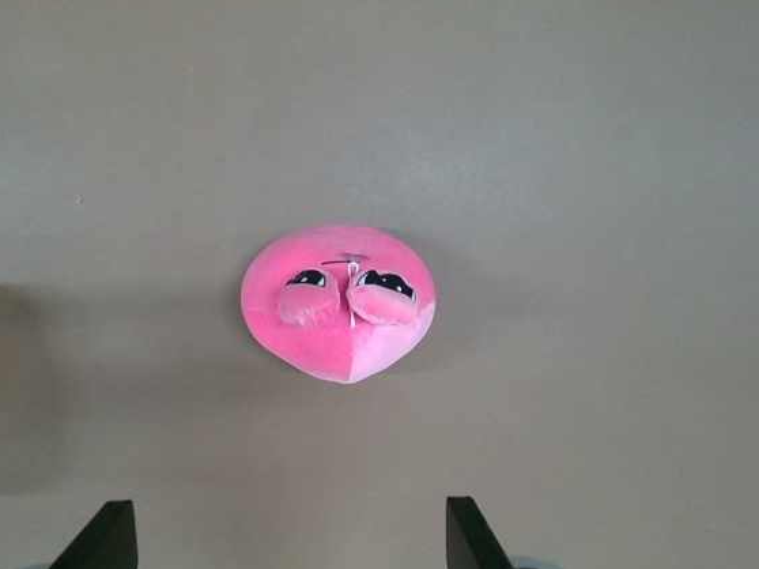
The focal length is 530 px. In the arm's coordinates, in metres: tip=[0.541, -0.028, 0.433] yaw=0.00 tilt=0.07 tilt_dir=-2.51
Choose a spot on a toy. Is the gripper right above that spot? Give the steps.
Toy: pixel (338, 300)
Going straight down, the gripper lands at: (328, 334)
Offset right in the image ≈ 0.009 m
Offset up in the image ≈ 0.033 m
Image right, in the arm's axes = (cos(yaw), sin(yaw)) = (cos(0.00), sin(0.00)) = (1.000, 0.000)
Image up, in the arm's axes = (-sin(yaw), cos(yaw)) = (0.000, 1.000)
Move = offset right × image right + offset up × image up = 0.009 × (1.000, 0.000) + 0.033 × (0.000, 1.000) = (0.009, 0.033) m
Target = tip + move = (0.541, -0.028) + (0.009, 0.033) = (0.550, 0.005) m
Length of the move = √(0.009² + 0.033²) = 0.034 m
Lined up (within 0.02 m)? 0.034 ≥ 0.02, so no
